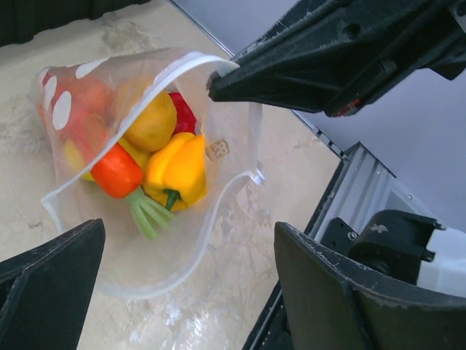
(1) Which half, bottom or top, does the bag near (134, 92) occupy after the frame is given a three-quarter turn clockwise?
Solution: Bottom.
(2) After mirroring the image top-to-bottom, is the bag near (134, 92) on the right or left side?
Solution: Left.
